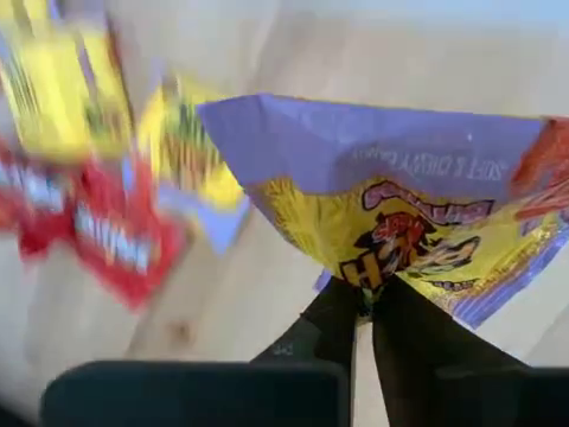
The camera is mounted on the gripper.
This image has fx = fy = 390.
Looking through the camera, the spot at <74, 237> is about 273mm away.
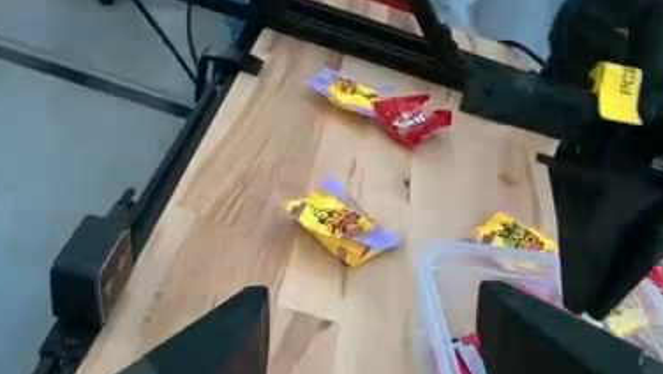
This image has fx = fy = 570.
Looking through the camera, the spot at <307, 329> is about 364mm away.
